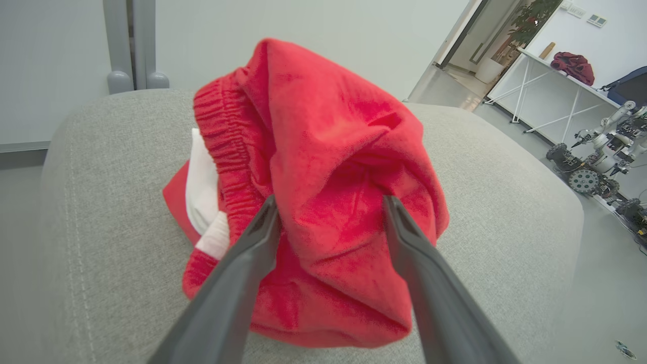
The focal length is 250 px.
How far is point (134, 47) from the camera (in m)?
0.463
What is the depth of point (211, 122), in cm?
11.7
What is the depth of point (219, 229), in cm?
12.3
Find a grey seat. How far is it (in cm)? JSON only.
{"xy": [115, 246], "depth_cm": 17.2}
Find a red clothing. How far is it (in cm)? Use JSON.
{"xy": [313, 139], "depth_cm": 9.5}
